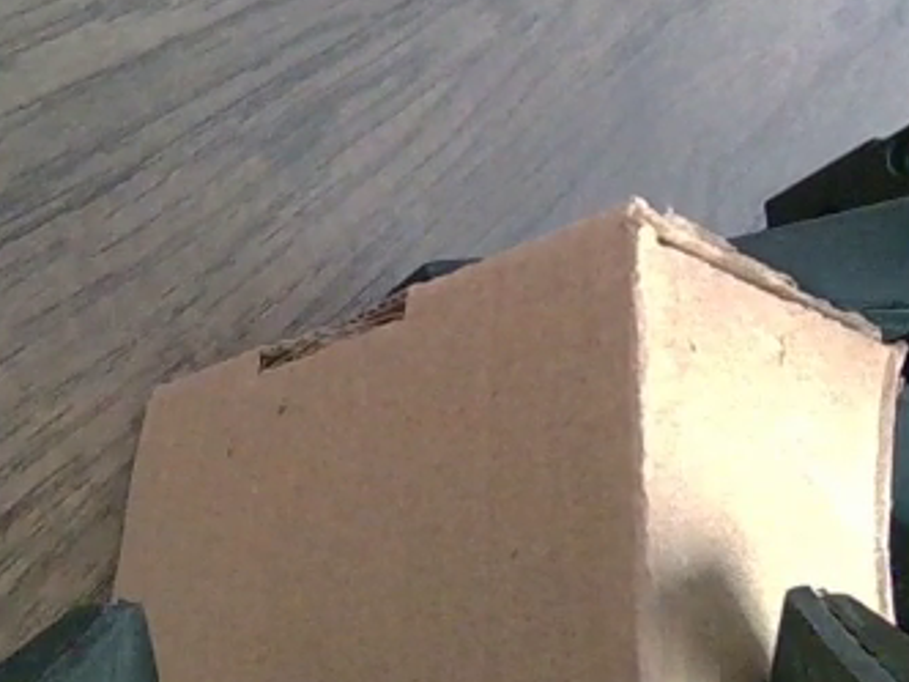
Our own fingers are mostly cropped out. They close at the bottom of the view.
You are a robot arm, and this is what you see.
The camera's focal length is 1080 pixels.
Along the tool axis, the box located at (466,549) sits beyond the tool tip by 0.3 in.
